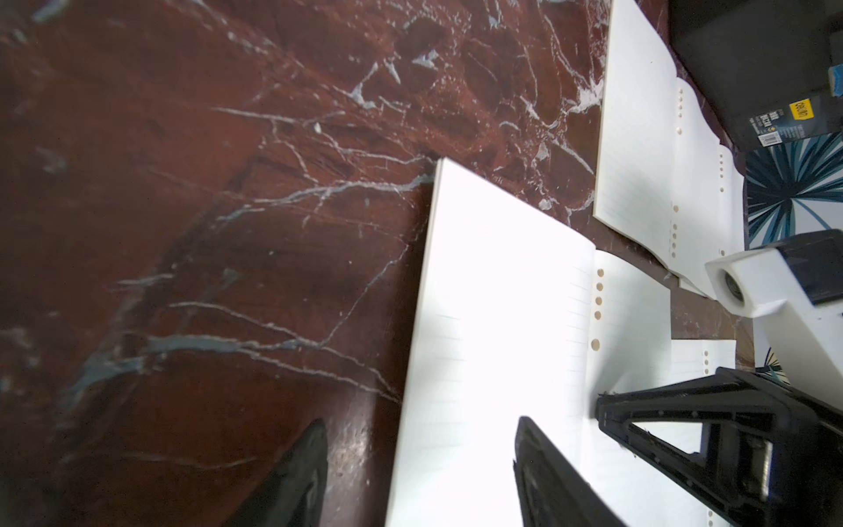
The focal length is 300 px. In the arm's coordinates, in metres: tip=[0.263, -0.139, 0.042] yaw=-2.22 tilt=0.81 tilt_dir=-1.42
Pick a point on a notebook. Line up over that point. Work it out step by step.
Notebook: pixel (542, 326)
Going straight down, the gripper lands at: (379, 401)
Gap right in the picture ≈ 0.106 m
Gap up in the picture ≈ 0.020 m
Picture right, in the arm's axes = (cos(yaw), sin(yaw)) = (cos(-2.22), sin(-2.22)) = (-0.605, -0.797)
Picture up, in the arm's axes = (-sin(yaw), cos(yaw)) = (0.797, -0.605)
Move = gap right × picture right + gap up × picture up = 0.106 × (-0.605, -0.797) + 0.020 × (0.797, -0.605) = (-0.048, -0.097) m
Goal = tip + move = (0.263, -0.139) + (-0.048, -0.097) = (0.215, -0.236) m
Distance to move = √((-0.048)² + (-0.097)²) = 0.108 m
Lined up before the move (within 0.02 m)? 0.108 ≥ 0.02, so no
